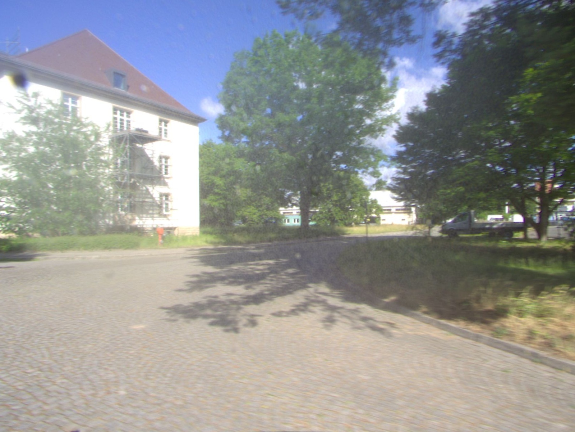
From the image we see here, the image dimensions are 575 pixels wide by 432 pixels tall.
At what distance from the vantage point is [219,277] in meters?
9.81

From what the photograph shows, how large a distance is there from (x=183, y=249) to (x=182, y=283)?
11407 millimetres

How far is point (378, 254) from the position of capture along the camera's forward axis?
1305cm

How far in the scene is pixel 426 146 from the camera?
19319 mm

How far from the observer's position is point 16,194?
1975 centimetres

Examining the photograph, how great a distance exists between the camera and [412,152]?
21.2 meters

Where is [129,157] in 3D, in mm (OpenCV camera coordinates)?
(-12460, -4445, 27838)

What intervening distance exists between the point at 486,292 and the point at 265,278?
559cm

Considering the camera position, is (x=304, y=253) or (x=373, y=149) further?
(x=373, y=149)

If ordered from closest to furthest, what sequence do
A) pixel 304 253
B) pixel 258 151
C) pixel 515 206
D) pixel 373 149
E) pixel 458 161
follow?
pixel 304 253 → pixel 515 206 → pixel 458 161 → pixel 258 151 → pixel 373 149

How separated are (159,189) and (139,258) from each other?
774 inches

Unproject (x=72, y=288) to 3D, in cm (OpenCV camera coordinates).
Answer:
(-499, 161, 813)

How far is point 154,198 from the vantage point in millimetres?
33406

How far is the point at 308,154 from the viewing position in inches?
1285

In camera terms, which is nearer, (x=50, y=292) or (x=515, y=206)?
(x=50, y=292)

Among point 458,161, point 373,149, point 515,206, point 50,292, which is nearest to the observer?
point 50,292

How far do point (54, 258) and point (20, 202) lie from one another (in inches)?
281

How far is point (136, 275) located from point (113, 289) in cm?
222

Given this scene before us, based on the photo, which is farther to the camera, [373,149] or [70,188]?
[373,149]

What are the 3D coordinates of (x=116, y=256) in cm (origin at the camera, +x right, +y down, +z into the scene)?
(-839, 189, 1729)

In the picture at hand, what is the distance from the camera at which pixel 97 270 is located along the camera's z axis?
36.3 feet

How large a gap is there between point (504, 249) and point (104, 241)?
1892 centimetres

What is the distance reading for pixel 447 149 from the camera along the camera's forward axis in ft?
61.3
